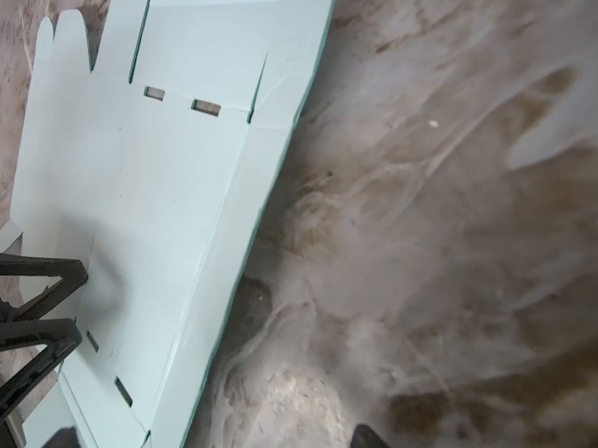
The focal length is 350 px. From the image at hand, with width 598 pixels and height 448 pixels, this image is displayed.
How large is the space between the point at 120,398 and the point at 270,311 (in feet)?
0.379

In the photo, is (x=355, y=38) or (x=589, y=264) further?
(x=355, y=38)

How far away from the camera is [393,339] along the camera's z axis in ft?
0.353

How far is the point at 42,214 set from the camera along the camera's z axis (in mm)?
259

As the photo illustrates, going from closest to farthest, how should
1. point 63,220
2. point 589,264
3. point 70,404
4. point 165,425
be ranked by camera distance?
point 589,264 → point 165,425 → point 70,404 → point 63,220

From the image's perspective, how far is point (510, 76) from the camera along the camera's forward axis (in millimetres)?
100

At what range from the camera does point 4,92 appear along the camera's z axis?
0.346 meters

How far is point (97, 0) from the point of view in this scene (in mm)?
227

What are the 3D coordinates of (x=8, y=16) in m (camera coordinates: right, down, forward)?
(-0.331, -0.227, 0.351)

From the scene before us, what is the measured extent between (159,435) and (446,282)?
5.31 inches

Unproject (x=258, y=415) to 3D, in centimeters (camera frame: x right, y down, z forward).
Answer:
(-1.5, 6.7, 12.9)

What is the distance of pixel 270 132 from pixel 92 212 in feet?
0.486

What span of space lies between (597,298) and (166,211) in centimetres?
14.7

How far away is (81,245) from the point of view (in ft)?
0.705

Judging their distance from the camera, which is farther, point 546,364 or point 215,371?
point 215,371

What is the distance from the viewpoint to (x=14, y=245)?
0.296 meters

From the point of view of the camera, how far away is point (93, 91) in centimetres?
22.0

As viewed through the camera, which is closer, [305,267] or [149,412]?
[305,267]

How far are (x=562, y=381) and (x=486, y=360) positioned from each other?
0.013m

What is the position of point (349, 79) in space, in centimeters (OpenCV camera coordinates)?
(1.4, -4.3, 12.2)

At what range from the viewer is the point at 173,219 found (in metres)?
0.162

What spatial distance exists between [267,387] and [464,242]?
0.255ft

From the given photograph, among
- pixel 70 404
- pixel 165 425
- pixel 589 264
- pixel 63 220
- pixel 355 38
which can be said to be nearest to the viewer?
pixel 589 264
